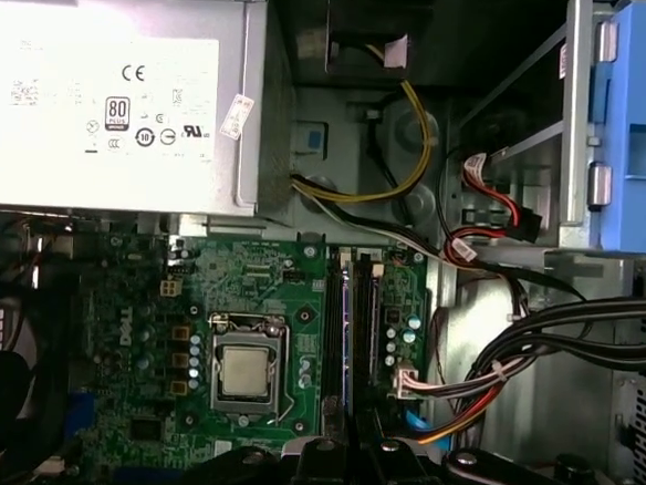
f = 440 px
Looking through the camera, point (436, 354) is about 0.29 m away.
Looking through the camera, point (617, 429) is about 0.31 m away.
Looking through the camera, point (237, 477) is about 0.09 m away.
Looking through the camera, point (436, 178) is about 0.30 m away.
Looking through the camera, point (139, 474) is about 0.29 m away.
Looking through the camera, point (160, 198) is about 0.15 m away.
